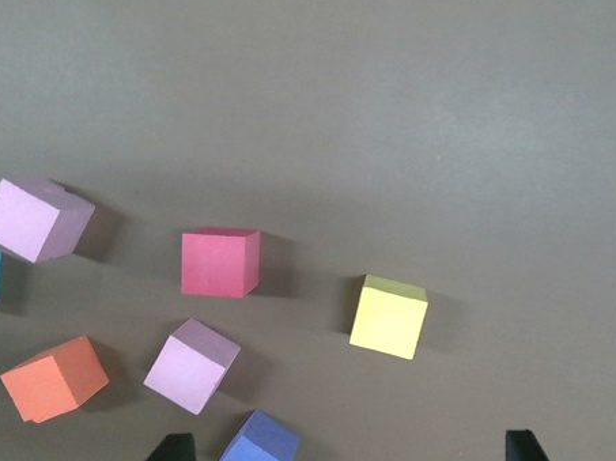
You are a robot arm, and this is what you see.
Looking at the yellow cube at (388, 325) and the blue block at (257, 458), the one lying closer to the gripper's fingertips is the yellow cube.
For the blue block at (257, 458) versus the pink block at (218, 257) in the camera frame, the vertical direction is down.
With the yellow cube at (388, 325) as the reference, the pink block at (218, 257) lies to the left in the picture.
